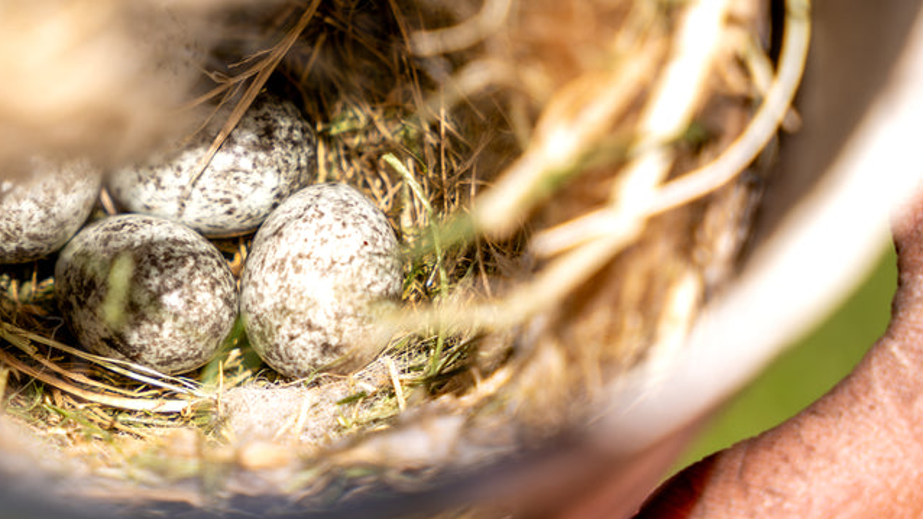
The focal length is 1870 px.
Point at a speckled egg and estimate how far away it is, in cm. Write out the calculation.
Position in the image: (227, 174)
Endpoints: (123, 207), (316, 140)
Span in the image = √((316 − 123)² + (207 − 140)²) = 204 px
Actual span ≈ 1.8 cm
Distance from the camera = focal length × actual span / span in the image = 1870 × 1.8 / 204 = 16.5 cm
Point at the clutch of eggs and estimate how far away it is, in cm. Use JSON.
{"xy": [184, 271], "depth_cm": 16.3}
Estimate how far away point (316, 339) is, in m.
0.159
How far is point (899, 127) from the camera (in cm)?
9.6
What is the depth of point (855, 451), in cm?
16.0
